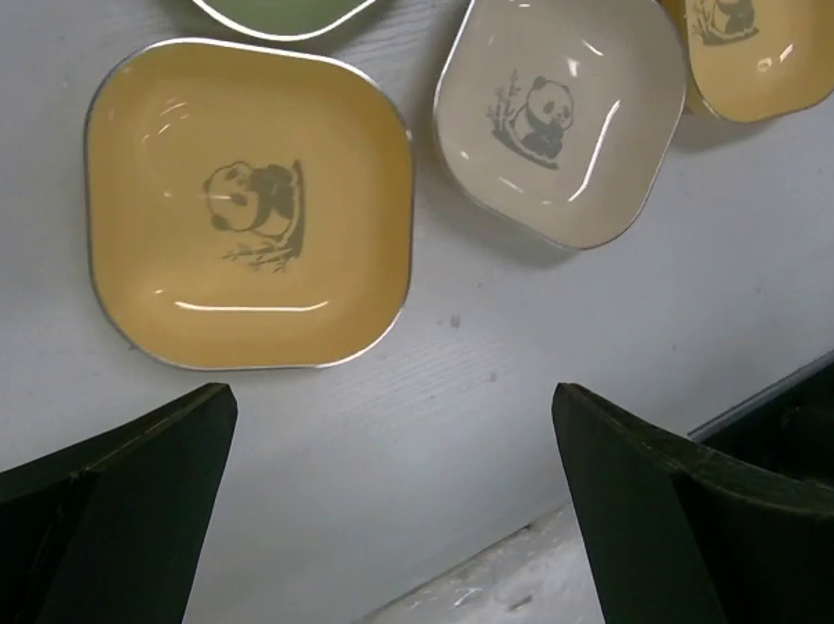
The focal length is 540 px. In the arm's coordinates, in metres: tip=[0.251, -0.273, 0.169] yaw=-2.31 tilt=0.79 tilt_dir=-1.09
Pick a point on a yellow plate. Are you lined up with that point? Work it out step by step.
Yellow plate: pixel (250, 170)
Going straight down, the gripper lands at: (308, 326)
Offset right in the picture: about -0.025 m
Offset up in the picture: about 0.080 m
Picture right, in the arm's axes = (cos(yaw), sin(yaw)) = (cos(-2.31), sin(-2.31)) = (-0.674, -0.739)
Picture up, in the arm's axes = (-sin(yaw), cos(yaw)) = (0.739, -0.674)
Move = offset right * picture right + offset up * picture up = -0.025 * (-0.674, -0.739) + 0.080 * (0.739, -0.674) = (0.076, -0.035) m
New position = tip + move = (0.251, -0.273) + (0.076, -0.035) = (0.327, -0.308) m
Distance to move = sqrt(0.076^2 + (-0.035)^2) = 0.084 m
Lined up (within 0.02 m)? 0.084 >= 0.02, so no
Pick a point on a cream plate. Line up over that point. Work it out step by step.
Cream plate: pixel (560, 97)
Going straight down, the gripper lands at: (308, 326)
Offset right in the picture: about 0.154 m
Offset up in the picture: about 0.130 m
Picture right, in the arm's axes = (cos(yaw), sin(yaw)) = (cos(-2.31), sin(-2.31)) = (-0.674, -0.739)
Picture up, in the arm's axes = (-sin(yaw), cos(yaw)) = (0.739, -0.674)
Move = offset right * picture right + offset up * picture up = 0.154 * (-0.674, -0.739) + 0.130 * (0.739, -0.674) = (-0.008, -0.201) m
New position = tip + move = (0.251, -0.273) + (-0.008, -0.201) = (0.243, -0.474) m
Distance to move = sqrt((-0.008)^2 + (-0.201)^2) = 0.201 m
Lined up to begin with (within 0.02 m)? 0.201 >= 0.02, so no
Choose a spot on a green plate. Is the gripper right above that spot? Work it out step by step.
Green plate: pixel (272, 18)
Going straight down, the gripper lands at: (308, 326)
Offset right in the picture: about -0.013 m
Offset up in the picture: about 0.151 m
Picture right, in the arm's axes = (cos(yaw), sin(yaw)) = (cos(-2.31), sin(-2.31)) = (-0.674, -0.739)
Picture up, in the arm's axes = (-sin(yaw), cos(yaw)) = (0.739, -0.674)
Move = offset right * picture right + offset up * picture up = -0.013 * (-0.674, -0.739) + 0.151 * (0.739, -0.674) = (0.120, -0.092) m
New position = tip + move = (0.251, -0.273) + (0.120, -0.092) = (0.371, -0.365) m
Distance to move = sqrt(0.120^2 + (-0.092)^2) = 0.151 m
Lined up (within 0.02 m)? 0.151 >= 0.02, so no
